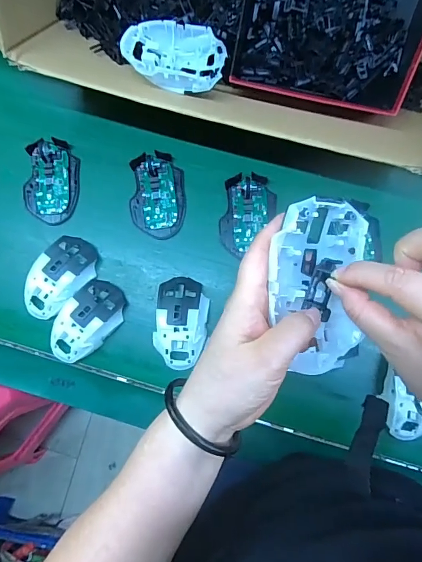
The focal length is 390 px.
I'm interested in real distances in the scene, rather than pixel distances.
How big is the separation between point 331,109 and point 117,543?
0.465 metres

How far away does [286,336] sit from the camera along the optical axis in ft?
0.767

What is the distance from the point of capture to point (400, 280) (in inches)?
8.29

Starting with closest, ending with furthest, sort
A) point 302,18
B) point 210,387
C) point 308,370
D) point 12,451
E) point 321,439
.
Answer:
point 210,387
point 308,370
point 302,18
point 321,439
point 12,451

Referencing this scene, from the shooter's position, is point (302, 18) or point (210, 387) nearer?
point (210, 387)

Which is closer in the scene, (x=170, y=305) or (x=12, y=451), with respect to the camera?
(x=170, y=305)

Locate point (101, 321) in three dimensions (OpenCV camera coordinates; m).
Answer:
(-0.138, 0.051, 0.493)

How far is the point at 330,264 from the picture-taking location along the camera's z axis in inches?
10.44

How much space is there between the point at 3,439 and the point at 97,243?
66.2cm

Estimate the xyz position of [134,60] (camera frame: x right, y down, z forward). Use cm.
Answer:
(-8.3, -24.2, 43.0)

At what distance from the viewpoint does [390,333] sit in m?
0.231

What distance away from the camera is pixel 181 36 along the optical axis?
44.0 centimetres

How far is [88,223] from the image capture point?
1.762 ft

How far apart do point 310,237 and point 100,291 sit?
320 millimetres

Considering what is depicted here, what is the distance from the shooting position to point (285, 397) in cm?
51.1

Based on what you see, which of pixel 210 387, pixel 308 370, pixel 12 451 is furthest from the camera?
pixel 12 451

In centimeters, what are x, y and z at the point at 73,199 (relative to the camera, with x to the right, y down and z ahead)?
(-18.9, -11.2, 54.0)

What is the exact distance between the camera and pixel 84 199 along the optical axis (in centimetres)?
54.1

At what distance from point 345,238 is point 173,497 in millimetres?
205

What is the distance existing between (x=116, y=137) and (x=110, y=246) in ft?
0.487

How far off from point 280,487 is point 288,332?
0.213 metres

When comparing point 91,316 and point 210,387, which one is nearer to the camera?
point 210,387

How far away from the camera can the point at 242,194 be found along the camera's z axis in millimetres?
513
